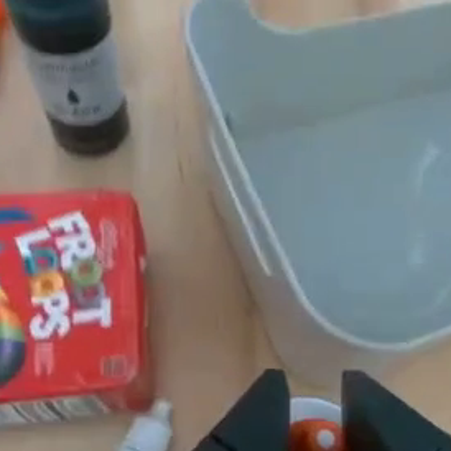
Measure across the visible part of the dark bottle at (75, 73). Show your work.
Actual size ≈ 3.2 cm
Opposite edges: (33, 81), (116, 66)
Size in pixels = √((116 − 33)² + (81 − 66)²) = 84 px
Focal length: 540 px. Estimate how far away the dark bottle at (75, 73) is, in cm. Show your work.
Depth = focal length × actual size ÷ size in pixels = 540 × 3.2 ÷ 84 = 20.6 cm
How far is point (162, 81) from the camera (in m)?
0.265
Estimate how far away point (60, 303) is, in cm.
17.5
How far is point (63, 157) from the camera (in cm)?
24.3
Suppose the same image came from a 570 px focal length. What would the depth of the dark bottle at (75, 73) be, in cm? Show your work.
Depth = focal length × actual size ÷ size in pixels = 570 × 3.2 ÷ 84 = 21.7 cm
